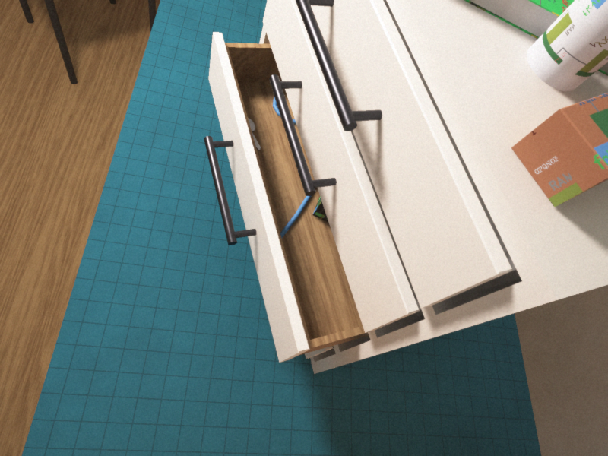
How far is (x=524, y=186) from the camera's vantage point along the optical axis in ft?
0.795

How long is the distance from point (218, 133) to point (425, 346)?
0.511 metres

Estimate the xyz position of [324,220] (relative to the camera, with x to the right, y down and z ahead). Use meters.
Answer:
(0.028, -0.010, 0.558)

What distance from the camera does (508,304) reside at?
0.795 feet

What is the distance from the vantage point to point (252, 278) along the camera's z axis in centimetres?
62.3

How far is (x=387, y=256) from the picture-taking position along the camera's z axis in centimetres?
33.9

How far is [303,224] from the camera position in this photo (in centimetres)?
54.6

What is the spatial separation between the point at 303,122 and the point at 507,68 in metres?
0.226

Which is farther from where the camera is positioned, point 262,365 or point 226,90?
point 262,365

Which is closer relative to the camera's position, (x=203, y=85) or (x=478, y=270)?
(x=478, y=270)

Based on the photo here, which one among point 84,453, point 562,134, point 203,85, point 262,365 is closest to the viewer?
point 562,134

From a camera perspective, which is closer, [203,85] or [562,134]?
[562,134]

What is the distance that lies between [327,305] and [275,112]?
0.996 ft

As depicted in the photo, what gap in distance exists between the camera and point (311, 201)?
1.855 ft

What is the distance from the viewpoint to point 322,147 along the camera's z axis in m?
0.424

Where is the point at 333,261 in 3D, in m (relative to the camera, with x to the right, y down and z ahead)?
(0.039, 0.044, 0.536)

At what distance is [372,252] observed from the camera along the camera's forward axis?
1.184 feet

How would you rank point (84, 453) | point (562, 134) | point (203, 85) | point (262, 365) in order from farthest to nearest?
point (203, 85) → point (262, 365) → point (84, 453) → point (562, 134)

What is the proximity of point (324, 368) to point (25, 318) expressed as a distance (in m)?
1.211

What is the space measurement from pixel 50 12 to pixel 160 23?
3.078ft

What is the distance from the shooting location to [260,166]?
48.4 centimetres

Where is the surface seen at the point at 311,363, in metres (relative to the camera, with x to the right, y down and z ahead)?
(0.012, 0.201, 0.591)

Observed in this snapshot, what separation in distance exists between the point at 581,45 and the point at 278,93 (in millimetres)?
270
